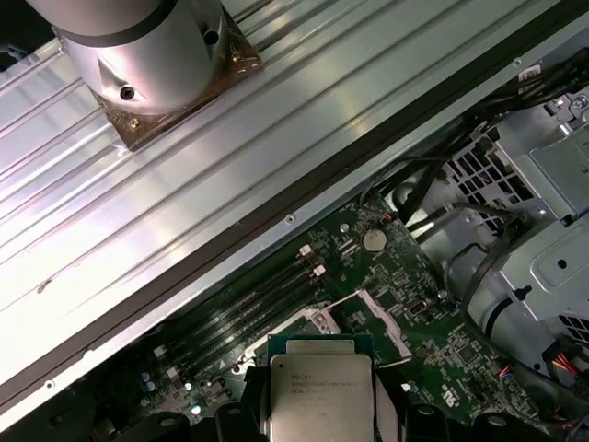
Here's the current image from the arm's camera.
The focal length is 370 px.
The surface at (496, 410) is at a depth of 29.9 centimeters.
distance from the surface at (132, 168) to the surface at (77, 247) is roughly 9.4 centimeters
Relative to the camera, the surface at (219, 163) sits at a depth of 35.9 centimeters.
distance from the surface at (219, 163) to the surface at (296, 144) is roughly 7.8 centimeters
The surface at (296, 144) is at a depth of 35.7 centimeters.
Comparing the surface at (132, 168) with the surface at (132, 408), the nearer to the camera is the surface at (132, 408).
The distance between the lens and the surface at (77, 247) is 35.5 centimeters.
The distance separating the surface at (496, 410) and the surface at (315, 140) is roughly 28.5 centimeters.
